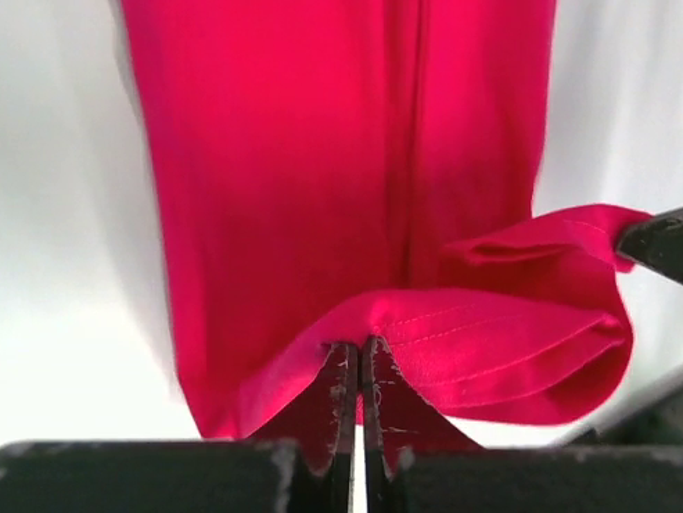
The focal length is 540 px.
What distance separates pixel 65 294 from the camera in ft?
0.650

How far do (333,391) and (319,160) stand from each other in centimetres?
14.5

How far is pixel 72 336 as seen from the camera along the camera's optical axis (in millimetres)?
203

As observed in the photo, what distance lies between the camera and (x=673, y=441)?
48.4 cm

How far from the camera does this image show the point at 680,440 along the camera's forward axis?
0.494 metres

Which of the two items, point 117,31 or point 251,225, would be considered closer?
point 117,31

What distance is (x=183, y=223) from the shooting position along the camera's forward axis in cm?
21.0

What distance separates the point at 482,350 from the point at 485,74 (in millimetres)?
151

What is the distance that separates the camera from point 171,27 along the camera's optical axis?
0.186 meters

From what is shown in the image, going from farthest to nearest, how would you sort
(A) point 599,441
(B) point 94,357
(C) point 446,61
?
1. (A) point 599,441
2. (C) point 446,61
3. (B) point 94,357

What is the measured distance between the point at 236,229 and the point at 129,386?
0.252 feet

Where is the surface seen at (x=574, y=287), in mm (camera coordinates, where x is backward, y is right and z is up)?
(-201, 89, -12)

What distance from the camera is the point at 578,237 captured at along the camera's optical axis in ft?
0.709

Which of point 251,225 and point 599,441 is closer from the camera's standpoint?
point 251,225

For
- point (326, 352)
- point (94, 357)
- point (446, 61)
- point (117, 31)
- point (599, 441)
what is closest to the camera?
point (326, 352)

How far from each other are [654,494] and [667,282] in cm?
46.5

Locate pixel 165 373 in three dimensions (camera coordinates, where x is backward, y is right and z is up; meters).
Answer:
(-0.226, -0.073, -0.049)

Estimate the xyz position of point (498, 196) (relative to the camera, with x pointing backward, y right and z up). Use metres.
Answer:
(-0.292, 0.085, 0.033)

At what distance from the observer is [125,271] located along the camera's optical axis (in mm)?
207

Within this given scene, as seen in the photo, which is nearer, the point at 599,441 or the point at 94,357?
the point at 94,357

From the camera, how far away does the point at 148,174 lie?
0.201 m

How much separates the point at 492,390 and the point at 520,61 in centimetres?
17.3

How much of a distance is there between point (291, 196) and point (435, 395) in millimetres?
104
